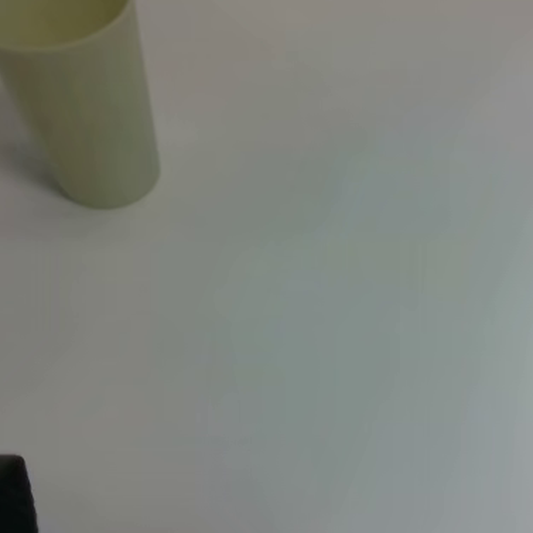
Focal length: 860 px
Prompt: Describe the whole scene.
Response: A pale yellow-green cup stands upright on a plain, light grey surface, cut off by the top left corner of the view. A small part of something black shows at the lower left edge. The rest of the surface is empty.

Prompt: How far does the pale green cup seen at x=71, y=85 sit from the gripper fingertips in cm? Return JSON.
Response: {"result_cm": 32.0}

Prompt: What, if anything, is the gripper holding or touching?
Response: Nothing that can be seen

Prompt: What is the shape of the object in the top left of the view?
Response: A tapered cylinder, narrower at the base

